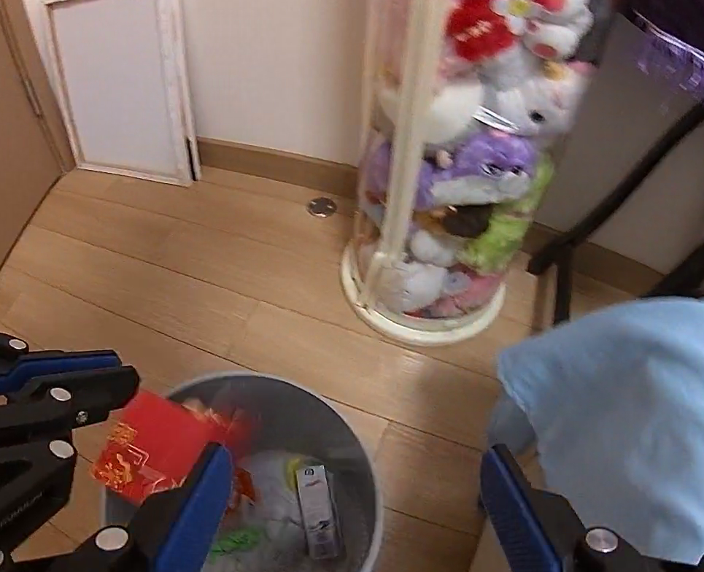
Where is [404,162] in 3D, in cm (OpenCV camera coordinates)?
(5.8, -13.8, 48.4)

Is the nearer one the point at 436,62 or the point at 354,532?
the point at 436,62

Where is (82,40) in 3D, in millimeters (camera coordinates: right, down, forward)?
(-586, -562, 750)

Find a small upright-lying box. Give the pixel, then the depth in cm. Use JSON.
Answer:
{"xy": [320, 511], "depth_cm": 49.7}

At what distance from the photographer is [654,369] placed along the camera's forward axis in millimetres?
189

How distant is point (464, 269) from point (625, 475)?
0.468 meters

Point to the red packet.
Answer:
(160, 445)

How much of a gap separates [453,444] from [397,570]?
201mm

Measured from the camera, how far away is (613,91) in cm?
54.4

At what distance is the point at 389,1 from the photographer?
39.2 centimetres

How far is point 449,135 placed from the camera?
1.450 ft

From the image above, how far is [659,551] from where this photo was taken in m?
0.124

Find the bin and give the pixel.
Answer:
(364, 525)

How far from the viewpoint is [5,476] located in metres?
0.077

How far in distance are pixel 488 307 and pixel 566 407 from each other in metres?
0.454

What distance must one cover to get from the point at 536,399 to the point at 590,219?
49.9cm

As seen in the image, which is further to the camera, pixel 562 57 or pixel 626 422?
pixel 562 57

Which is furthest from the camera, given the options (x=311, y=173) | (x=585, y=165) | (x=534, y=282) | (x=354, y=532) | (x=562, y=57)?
(x=311, y=173)

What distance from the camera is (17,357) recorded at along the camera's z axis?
0.123 meters

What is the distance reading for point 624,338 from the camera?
223 mm
